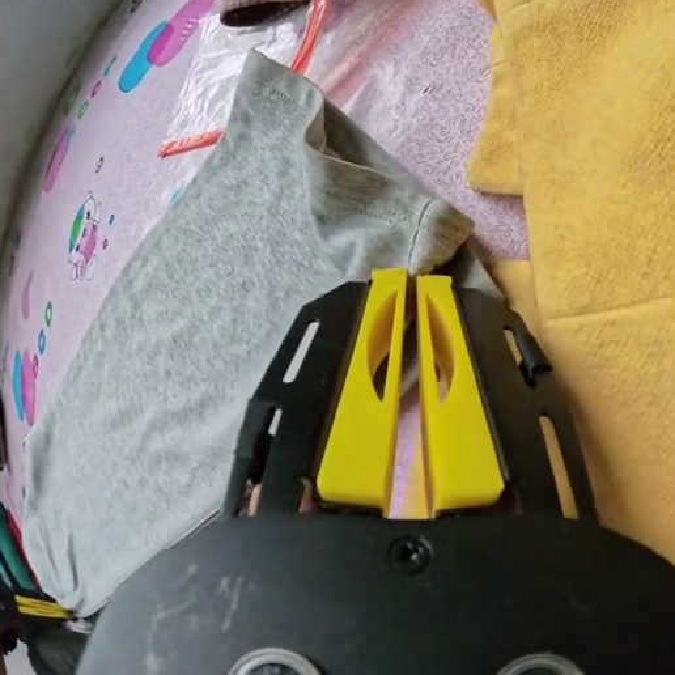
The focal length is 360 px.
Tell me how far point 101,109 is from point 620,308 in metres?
0.784

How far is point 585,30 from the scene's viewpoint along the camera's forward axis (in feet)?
0.300

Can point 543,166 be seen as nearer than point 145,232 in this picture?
Yes

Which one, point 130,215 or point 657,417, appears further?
point 130,215

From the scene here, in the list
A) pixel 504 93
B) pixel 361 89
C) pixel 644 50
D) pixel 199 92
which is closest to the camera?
pixel 644 50

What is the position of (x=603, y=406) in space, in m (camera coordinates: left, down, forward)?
(-0.087, 0.027, 0.102)

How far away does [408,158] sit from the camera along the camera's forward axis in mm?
215

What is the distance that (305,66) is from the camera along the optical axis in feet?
0.784

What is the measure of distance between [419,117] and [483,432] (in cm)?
22.0

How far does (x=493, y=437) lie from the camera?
0.223 feet

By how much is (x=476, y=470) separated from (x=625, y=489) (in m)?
0.078

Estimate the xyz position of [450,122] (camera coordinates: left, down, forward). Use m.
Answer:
(-0.069, -0.137, 0.199)

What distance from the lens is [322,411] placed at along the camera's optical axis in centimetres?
7.7

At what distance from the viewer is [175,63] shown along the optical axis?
392mm

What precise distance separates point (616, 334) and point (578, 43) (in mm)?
123

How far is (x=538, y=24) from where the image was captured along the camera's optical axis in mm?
106

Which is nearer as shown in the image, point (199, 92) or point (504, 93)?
point (504, 93)

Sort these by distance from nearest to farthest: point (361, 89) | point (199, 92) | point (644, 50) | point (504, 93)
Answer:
point (644, 50)
point (504, 93)
point (361, 89)
point (199, 92)

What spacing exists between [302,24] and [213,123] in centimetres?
13.4

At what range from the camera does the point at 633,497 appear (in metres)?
0.090

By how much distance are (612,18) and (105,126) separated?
27.15 inches

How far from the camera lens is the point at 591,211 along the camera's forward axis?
9.8cm

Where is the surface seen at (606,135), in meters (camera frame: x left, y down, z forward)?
(-0.091, -0.067, 0.089)
